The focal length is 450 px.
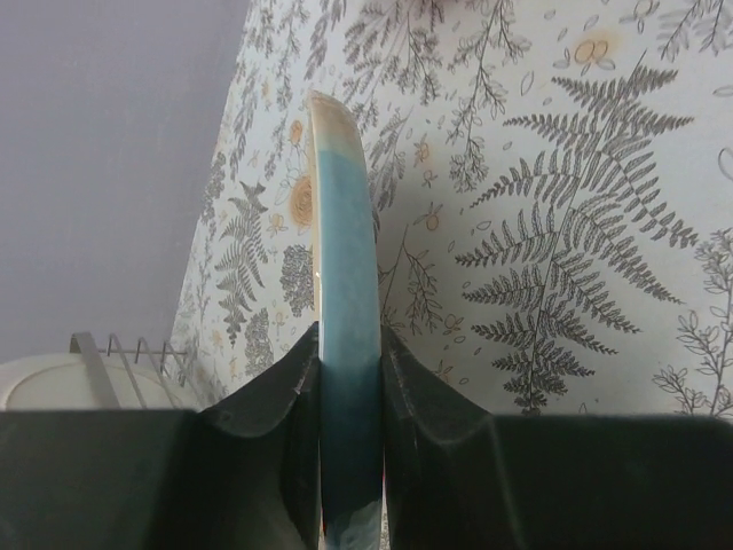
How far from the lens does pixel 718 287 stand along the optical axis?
157 millimetres

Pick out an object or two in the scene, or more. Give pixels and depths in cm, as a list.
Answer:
- plate [347, 287]: 10.6 cm

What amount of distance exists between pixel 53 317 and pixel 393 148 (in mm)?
440

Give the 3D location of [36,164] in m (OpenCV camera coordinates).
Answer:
(-0.301, -0.107, 0.415)

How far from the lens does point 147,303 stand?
0.551 metres

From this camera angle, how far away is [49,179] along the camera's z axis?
42.7 cm

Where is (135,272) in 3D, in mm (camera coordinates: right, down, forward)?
(-260, -8, 524)

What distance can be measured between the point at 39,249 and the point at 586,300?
1.634 feet

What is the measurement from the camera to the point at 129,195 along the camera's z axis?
47.8cm

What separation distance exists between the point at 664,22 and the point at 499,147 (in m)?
0.077

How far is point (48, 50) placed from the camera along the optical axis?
0.380m

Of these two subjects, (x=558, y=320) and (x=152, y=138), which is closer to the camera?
(x=558, y=320)

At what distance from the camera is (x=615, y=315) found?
182 millimetres

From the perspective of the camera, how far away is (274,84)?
38.2 centimetres

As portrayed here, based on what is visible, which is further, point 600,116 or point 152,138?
point 152,138

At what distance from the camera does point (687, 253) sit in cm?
16.4

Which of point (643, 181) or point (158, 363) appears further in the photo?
point (158, 363)

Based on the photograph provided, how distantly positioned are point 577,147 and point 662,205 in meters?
0.043
